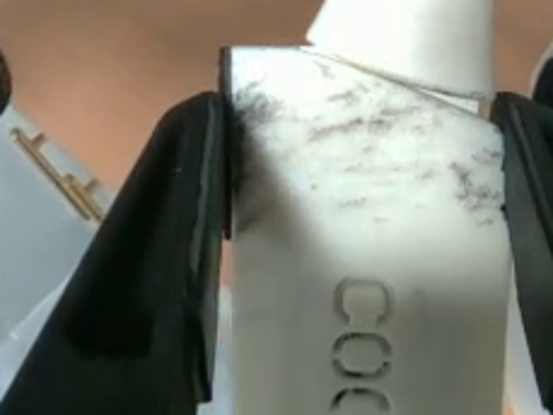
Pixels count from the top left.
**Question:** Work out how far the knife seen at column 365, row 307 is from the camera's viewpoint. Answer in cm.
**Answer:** 13.1 cm

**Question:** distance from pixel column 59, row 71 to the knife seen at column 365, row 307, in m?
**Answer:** 0.550 m

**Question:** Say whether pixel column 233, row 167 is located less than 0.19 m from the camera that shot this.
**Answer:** yes

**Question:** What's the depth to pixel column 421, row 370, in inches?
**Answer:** 5.2 in

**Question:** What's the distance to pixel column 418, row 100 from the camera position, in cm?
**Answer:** 13.0 cm

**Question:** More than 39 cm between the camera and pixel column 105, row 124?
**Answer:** yes

